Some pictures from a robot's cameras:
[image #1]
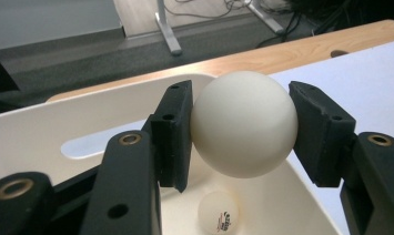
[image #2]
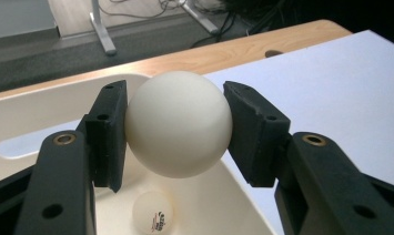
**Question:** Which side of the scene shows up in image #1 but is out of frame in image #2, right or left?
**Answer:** left

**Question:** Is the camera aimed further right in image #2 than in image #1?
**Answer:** yes

